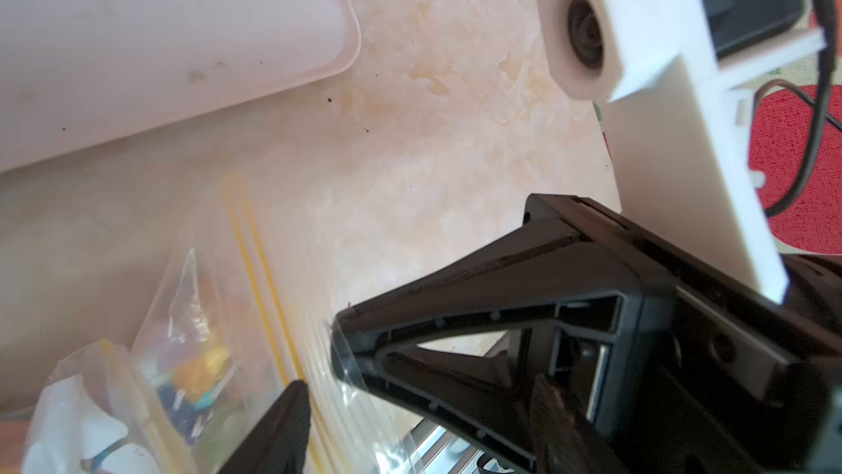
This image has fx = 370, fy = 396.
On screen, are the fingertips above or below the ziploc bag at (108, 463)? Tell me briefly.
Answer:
The fingertips appear above the ziploc bag at (108, 463) in the camera image.
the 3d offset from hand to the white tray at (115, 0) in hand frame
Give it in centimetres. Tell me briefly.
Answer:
Should be 17.9 cm left, 8.3 cm up and 18.0 cm forward.
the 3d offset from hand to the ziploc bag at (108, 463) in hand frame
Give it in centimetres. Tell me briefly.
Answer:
Should be 10.5 cm left, 4.8 cm down and 1.0 cm forward.
